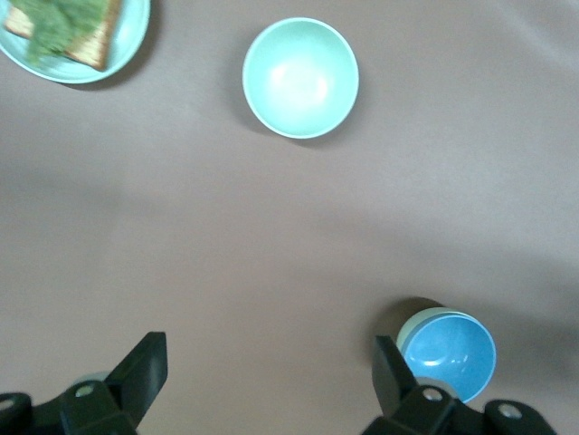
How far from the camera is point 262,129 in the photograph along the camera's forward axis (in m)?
0.474

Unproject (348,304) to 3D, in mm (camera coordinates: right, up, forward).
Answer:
(85, -125, 527)

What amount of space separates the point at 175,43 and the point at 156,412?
541 millimetres

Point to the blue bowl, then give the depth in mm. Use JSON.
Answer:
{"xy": [448, 355], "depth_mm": 524}

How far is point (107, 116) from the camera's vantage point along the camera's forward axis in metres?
0.461

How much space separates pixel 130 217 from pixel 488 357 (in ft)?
1.769

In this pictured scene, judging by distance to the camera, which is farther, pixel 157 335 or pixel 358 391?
pixel 358 391

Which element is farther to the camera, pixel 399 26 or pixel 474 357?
pixel 474 357

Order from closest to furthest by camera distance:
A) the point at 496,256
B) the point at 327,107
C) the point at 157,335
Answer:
the point at 157,335 → the point at 327,107 → the point at 496,256

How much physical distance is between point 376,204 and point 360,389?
0.296m

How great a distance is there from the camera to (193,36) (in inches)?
17.61

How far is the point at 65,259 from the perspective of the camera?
49.4 centimetres

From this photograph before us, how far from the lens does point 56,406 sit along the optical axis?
0.103 m

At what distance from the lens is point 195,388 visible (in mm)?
540

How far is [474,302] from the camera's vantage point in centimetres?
53.6

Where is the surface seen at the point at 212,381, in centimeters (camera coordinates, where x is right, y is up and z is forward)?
(-12.4, -24.8, 53.9)

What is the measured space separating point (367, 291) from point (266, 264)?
0.515ft

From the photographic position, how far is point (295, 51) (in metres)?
0.435
